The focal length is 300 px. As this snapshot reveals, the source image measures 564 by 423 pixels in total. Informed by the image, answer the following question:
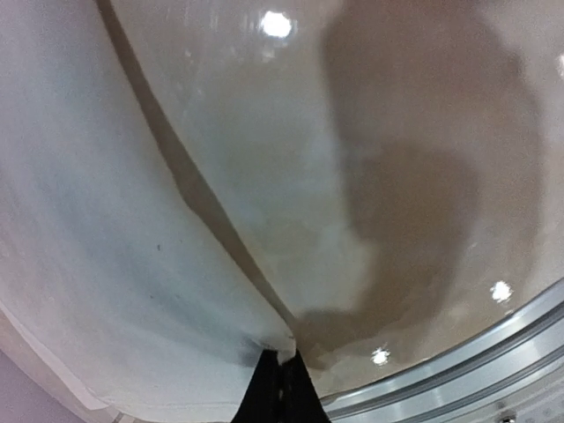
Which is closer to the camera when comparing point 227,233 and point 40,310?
point 227,233

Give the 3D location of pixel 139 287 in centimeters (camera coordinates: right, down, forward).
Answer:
(-4.8, 2.7, 9.2)

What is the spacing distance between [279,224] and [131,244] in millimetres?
48

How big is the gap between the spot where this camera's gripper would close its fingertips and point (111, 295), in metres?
0.068

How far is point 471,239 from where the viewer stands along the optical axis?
0.061 meters

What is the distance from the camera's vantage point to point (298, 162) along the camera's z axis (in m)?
0.062

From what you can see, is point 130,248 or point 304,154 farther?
point 130,248

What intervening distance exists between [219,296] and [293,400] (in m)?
0.037

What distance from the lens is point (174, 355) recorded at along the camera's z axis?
10.9cm

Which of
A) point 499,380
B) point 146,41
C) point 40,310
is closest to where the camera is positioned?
point 146,41

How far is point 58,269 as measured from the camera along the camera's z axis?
10.2 cm

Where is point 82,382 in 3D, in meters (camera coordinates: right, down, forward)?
(-0.157, 0.140, 0.173)

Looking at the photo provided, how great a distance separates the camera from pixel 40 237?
0.096 metres

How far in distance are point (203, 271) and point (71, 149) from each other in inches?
2.12

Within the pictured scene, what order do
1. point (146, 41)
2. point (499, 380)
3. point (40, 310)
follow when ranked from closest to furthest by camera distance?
point (146, 41) < point (499, 380) < point (40, 310)

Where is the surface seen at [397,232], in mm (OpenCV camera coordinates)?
(27, 6, 64)

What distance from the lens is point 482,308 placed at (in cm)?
6.9

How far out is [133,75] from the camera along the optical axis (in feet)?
0.194

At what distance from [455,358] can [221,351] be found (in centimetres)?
8.2

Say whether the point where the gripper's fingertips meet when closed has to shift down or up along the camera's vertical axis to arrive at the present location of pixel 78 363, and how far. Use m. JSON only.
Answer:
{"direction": "down", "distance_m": 0.052}

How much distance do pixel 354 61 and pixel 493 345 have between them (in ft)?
0.316

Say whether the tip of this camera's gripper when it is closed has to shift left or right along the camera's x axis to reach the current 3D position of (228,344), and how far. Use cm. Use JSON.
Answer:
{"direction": "left", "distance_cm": 1.8}

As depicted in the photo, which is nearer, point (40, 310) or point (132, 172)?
point (132, 172)

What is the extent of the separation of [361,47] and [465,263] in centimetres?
5.6

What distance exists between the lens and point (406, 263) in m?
0.068

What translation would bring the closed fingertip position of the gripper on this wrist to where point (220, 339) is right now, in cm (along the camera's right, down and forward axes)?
(-2.1, -0.7, 0.3)

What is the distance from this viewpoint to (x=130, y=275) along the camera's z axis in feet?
0.295
